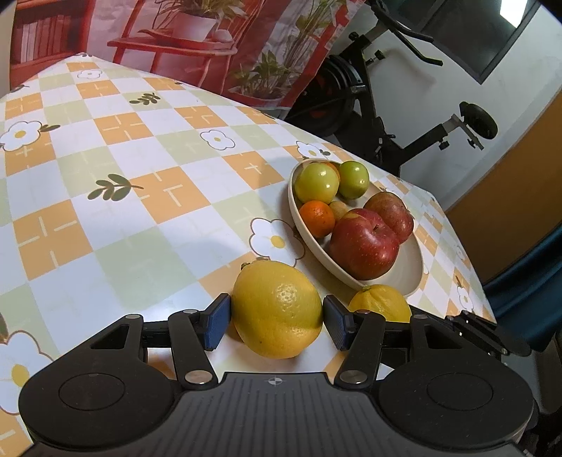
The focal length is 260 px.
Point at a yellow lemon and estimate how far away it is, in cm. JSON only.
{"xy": [276, 307], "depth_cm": 13.7}
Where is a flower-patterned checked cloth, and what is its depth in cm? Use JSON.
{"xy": [141, 186], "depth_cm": 20.2}
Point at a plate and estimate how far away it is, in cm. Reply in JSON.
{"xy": [404, 275], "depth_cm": 28.7}
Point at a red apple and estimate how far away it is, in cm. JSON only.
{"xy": [364, 246], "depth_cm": 20.8}
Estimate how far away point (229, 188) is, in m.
0.251
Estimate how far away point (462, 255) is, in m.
0.463
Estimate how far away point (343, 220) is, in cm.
22.5
